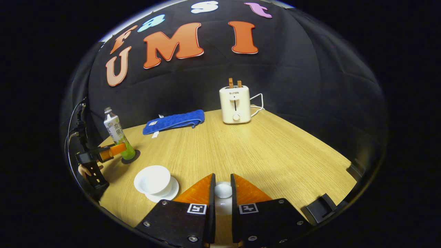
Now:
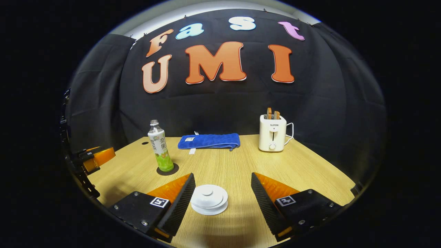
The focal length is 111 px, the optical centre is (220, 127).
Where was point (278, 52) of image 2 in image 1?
[239, 27]
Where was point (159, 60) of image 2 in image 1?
[120, 54]
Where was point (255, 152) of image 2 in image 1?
[219, 126]
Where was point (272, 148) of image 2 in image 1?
[236, 119]
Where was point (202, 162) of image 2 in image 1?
[163, 144]
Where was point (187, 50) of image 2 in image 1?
[145, 38]
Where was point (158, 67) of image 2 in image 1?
[119, 60]
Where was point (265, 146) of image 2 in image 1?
[229, 118]
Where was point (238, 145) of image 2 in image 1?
[202, 121]
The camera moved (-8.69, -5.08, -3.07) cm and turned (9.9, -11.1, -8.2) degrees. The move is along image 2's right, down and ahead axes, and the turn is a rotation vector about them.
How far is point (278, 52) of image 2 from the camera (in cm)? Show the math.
Match in image 1: (239, 27)
Lens distortion: too large to triangulate
Depth ≈ 51.3 cm
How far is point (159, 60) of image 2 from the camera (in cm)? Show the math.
Match in image 1: (120, 54)
Lens distortion: too large to triangulate
Depth ≈ 56.6 cm
